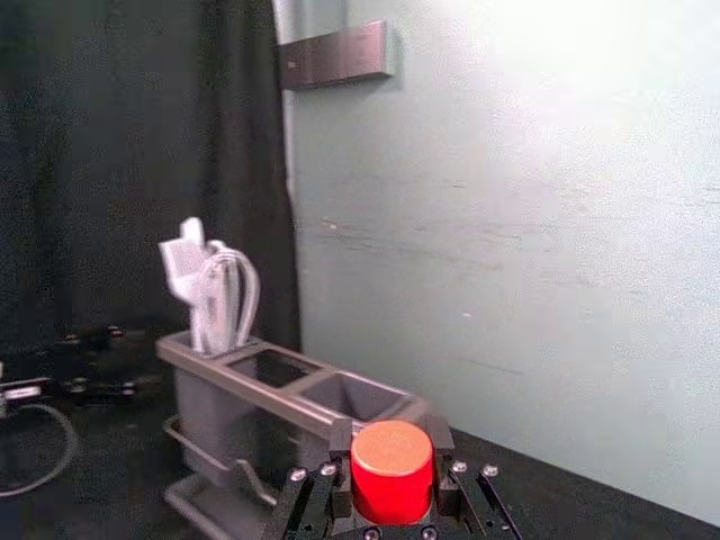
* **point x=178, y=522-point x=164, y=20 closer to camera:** Point x=178, y=522
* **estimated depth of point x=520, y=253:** 751 mm
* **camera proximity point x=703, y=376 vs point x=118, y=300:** Point x=703, y=376
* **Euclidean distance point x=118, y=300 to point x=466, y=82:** 772 mm
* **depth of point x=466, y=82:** 744 mm
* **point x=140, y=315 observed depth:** 912 mm
